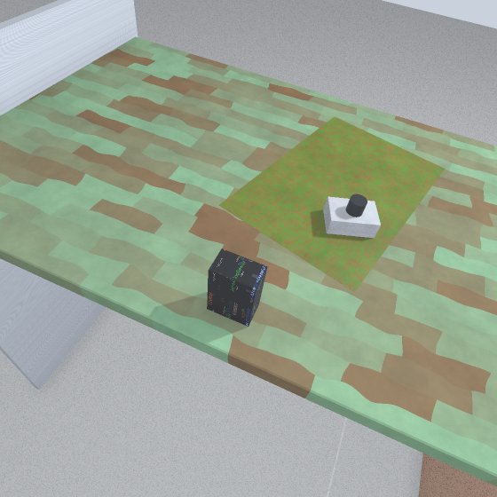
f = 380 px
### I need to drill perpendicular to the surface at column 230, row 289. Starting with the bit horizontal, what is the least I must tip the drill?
0°

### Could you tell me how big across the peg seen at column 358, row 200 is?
0.028 m

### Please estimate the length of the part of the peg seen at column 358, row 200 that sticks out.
0.025 m

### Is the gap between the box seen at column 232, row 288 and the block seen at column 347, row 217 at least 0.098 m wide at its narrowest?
yes

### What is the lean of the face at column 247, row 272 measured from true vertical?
90°

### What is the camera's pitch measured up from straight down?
40°

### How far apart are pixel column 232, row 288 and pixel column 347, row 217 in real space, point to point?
0.260 m

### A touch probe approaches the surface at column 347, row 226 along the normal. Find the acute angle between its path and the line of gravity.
89°

